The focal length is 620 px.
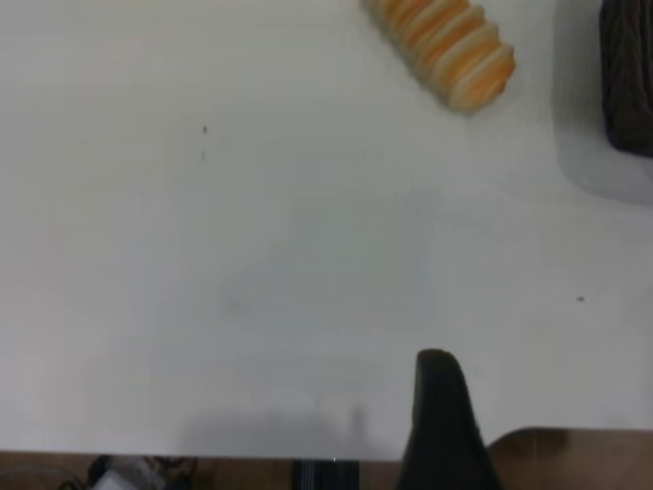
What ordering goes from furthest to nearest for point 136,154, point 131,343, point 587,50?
1. point 587,50
2. point 136,154
3. point 131,343

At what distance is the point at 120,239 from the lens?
440mm

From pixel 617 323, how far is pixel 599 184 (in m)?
0.10

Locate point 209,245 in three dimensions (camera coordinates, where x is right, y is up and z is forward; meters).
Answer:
(-0.088, 0.005, 0.442)

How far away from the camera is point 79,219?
44.2 centimetres

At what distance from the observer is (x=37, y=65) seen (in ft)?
1.53

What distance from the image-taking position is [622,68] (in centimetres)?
43.5

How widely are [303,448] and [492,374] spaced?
0.14 m

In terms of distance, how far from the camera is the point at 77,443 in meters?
0.41

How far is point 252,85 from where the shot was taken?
1.552 ft

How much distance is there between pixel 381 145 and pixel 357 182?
3.4 centimetres

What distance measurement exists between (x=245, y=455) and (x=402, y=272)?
0.534 ft

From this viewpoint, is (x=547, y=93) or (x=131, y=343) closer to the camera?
(x=131, y=343)

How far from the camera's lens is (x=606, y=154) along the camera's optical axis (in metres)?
0.47

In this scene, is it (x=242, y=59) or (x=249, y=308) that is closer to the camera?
(x=249, y=308)

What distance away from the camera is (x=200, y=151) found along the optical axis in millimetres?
458

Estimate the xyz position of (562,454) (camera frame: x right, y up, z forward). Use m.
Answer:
(0.428, -0.378, 1.178)

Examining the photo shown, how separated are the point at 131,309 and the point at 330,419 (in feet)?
0.51

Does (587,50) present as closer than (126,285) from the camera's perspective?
No

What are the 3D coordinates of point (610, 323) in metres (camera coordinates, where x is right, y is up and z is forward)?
(0.194, -0.050, 0.443)

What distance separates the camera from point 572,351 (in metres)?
0.44

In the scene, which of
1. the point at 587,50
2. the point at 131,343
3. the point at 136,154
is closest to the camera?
the point at 131,343

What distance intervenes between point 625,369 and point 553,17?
27.5 cm
